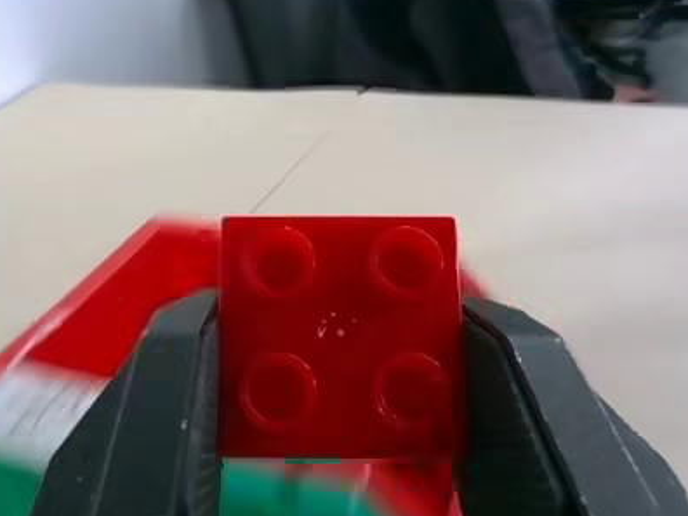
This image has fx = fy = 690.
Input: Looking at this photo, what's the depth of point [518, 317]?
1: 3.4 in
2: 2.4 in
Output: 1: 3.4 in
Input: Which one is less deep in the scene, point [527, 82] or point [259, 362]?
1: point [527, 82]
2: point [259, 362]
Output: 2: point [259, 362]
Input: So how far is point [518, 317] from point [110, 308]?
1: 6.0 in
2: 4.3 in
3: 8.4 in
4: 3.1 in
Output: 3: 8.4 in
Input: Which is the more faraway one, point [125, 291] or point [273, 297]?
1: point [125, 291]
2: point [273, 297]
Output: 1: point [125, 291]
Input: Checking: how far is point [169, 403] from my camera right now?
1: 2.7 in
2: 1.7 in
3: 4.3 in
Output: 1: 2.7 in
